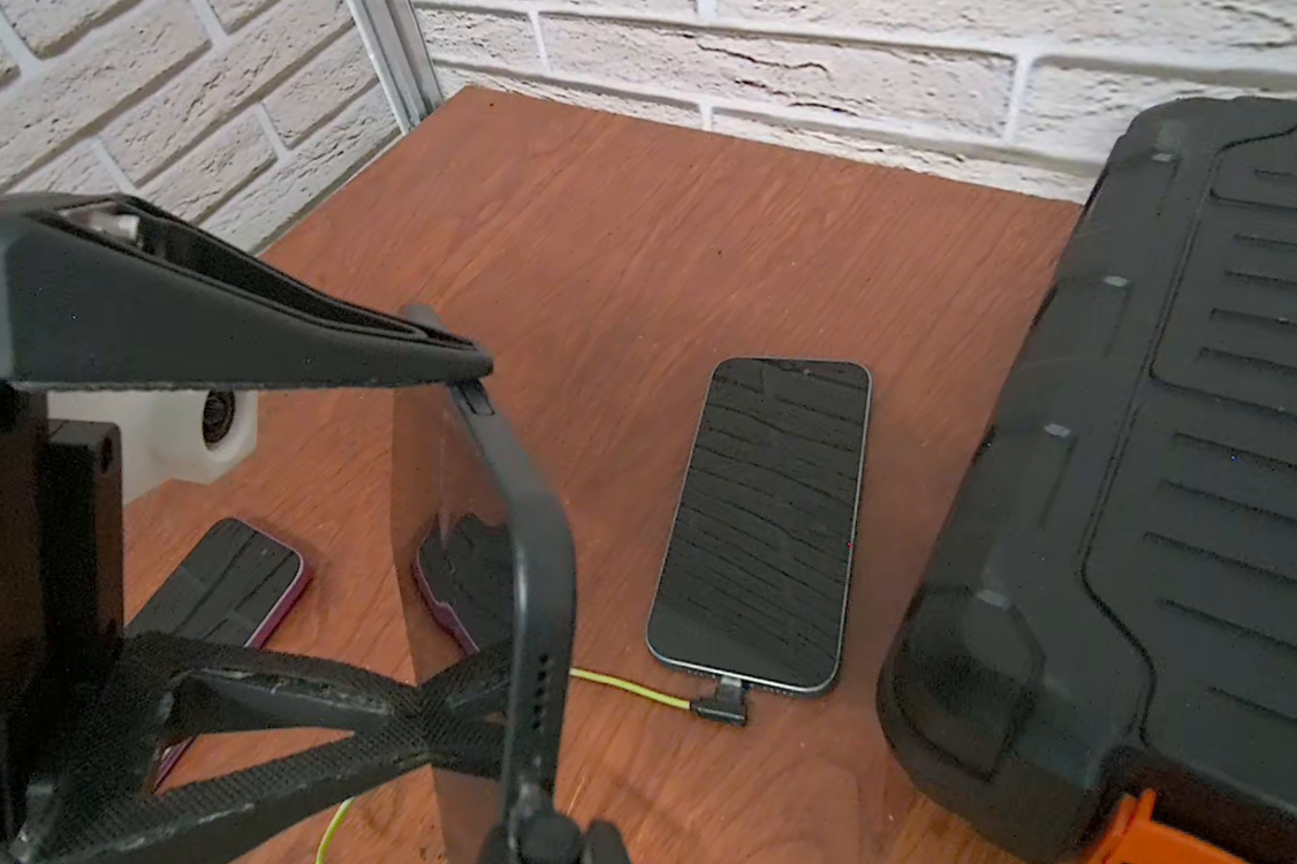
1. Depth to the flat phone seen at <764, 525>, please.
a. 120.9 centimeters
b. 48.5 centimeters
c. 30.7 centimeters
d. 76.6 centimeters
c
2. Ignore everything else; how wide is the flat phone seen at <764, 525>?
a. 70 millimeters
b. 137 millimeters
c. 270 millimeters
a
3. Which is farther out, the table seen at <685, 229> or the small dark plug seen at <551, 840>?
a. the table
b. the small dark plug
a
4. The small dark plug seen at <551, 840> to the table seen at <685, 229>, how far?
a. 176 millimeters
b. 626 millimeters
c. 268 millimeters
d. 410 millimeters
d
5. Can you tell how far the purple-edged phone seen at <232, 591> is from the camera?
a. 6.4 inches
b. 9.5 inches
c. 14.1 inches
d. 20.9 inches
c
